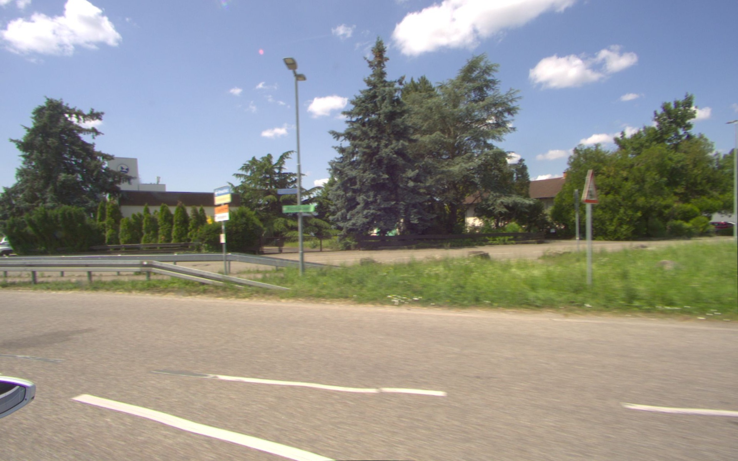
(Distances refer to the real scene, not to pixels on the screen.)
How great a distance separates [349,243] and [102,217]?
1541 centimetres

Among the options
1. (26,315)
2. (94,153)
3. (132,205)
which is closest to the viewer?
(26,315)

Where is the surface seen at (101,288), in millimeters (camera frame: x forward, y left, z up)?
(10367, 7359, -1344)

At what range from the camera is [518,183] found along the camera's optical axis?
34.7m

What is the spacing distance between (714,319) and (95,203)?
29.0 metres

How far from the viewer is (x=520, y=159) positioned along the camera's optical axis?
34862mm

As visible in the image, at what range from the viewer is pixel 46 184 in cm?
2373

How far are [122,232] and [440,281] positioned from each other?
21199 mm

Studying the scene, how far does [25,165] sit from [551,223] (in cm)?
4462

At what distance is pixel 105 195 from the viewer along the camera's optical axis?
23.9 m

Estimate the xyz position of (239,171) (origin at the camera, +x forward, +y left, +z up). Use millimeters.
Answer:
(47065, 16252, 7983)

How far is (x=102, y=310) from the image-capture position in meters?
7.87

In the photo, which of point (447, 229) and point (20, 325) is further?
point (447, 229)

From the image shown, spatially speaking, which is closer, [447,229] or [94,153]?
[94,153]

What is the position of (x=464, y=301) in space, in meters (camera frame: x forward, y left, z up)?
(8.06, -2.03, -1.32)

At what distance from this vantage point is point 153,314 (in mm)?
7460

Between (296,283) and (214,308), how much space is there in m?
2.58

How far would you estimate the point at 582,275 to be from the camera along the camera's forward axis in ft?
29.5

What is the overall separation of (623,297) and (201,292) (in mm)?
9512

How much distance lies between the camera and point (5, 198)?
2272cm

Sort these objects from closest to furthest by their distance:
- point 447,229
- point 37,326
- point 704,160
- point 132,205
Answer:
point 37,326 < point 132,205 < point 447,229 < point 704,160

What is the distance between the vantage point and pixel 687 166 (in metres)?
41.5

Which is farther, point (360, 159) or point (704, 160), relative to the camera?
point (704, 160)
